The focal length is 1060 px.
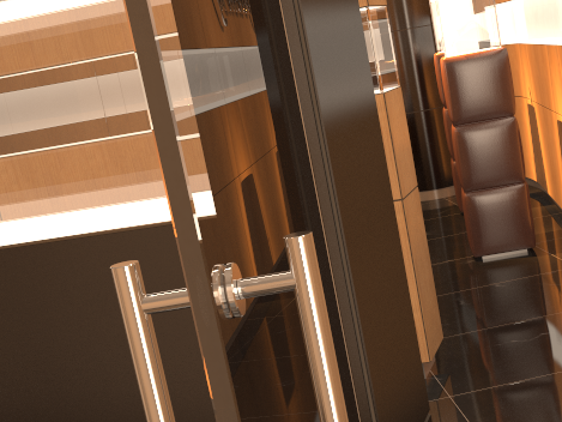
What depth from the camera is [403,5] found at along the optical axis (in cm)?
1083

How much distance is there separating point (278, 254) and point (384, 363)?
0.70 meters

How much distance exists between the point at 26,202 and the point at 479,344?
4.19 metres

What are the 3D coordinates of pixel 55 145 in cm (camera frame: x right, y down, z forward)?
(-37, -11, 183)

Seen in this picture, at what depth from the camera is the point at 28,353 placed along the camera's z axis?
6.28 ft

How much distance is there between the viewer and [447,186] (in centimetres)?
1109

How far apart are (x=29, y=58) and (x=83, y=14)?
12 cm

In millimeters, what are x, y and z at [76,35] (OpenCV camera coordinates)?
(-328, -282, 1776)

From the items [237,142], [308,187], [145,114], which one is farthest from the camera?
[145,114]

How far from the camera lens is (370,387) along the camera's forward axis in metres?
1.75

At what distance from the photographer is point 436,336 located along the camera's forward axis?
543cm

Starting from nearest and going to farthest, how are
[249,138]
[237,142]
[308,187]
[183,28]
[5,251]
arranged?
[183,28] < [237,142] < [249,138] < [308,187] < [5,251]

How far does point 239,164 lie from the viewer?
1056 millimetres

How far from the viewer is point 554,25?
7.40 metres

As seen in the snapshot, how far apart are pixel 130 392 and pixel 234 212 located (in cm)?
96

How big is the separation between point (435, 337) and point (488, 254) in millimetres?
2458

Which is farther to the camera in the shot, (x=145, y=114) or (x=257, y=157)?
(x=145, y=114)

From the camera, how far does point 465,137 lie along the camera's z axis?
7.60 meters

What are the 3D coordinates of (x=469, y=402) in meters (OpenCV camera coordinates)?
(0.87, 0.89, 4.84)

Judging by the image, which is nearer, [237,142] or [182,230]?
[182,230]

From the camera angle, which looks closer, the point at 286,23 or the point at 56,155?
the point at 286,23

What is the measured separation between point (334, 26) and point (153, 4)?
104 cm

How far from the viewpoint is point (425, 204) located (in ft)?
35.8
